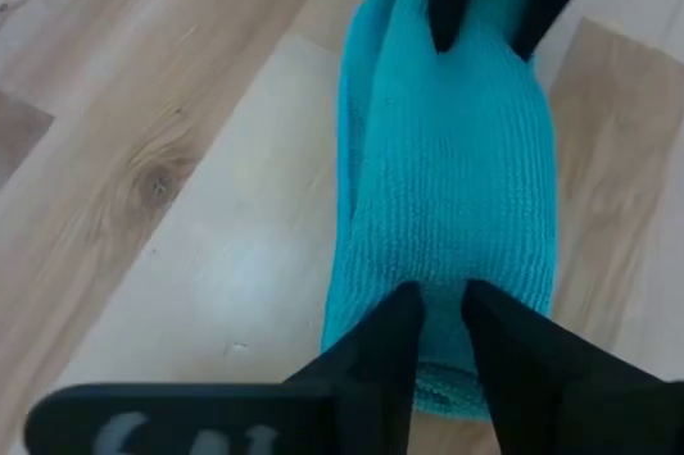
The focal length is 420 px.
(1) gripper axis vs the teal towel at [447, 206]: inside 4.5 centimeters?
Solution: yes
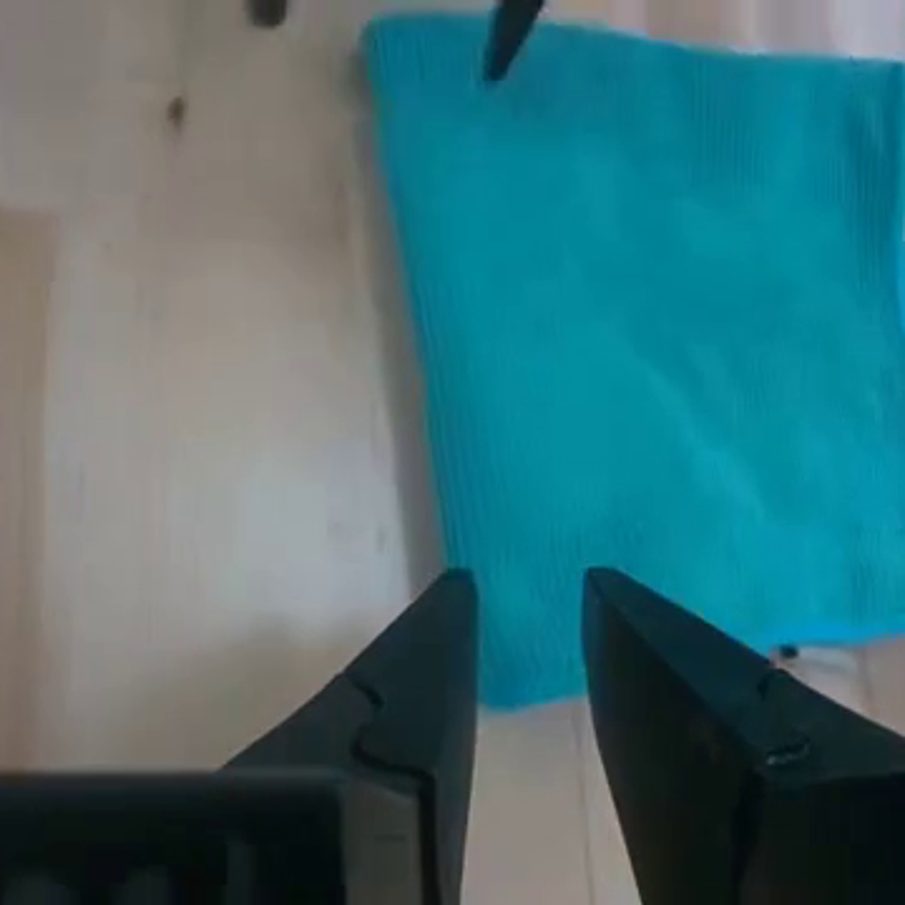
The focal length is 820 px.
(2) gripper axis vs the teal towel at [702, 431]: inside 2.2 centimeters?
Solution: no
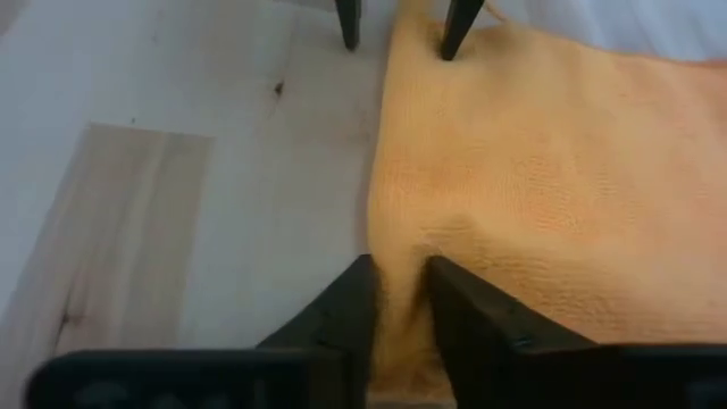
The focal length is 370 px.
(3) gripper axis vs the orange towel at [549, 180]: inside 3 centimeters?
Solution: no
